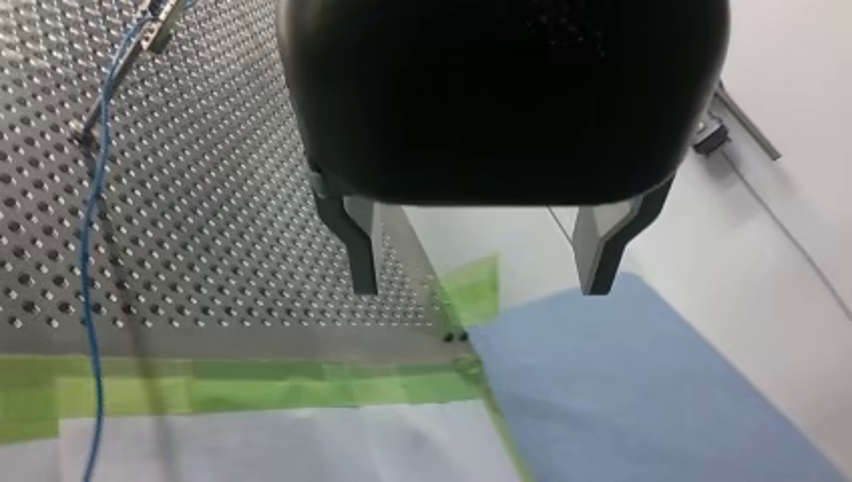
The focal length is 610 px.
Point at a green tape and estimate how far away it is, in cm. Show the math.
Pixel: (469, 286)
Edges: (466, 266), (485, 321)
Size in pixels = √((485 - 466)² + (321 - 266)²) = 58 px
Actual size ≈ 7.1 cm
Distance = focal length × actual size / size in pixels = 610 × 7.1 / 58 = 74.7 cm
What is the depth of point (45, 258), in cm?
39.9
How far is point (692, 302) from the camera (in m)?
1.17
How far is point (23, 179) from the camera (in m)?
0.42
